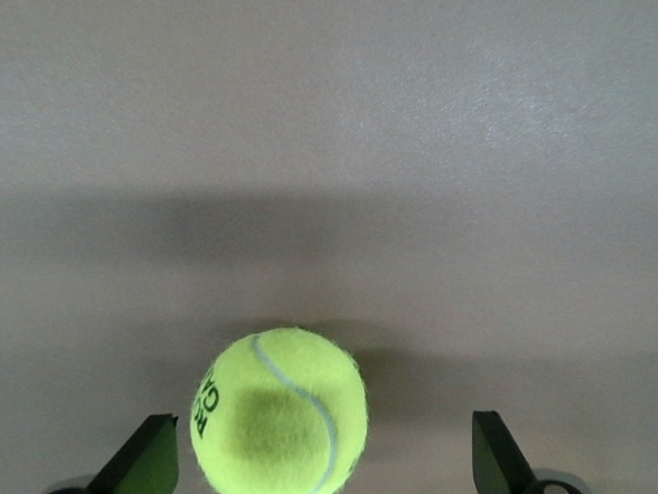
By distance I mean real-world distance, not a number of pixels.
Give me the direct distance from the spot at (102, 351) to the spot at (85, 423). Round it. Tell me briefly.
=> ~4cm
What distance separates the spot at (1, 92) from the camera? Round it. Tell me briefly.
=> Maybe 22cm.
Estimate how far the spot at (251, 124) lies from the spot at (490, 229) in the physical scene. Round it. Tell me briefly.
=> 11cm
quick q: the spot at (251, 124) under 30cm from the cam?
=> yes
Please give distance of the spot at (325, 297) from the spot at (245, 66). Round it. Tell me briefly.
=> Around 10cm, point to point.
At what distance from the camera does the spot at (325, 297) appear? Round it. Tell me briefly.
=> Close to 22cm.
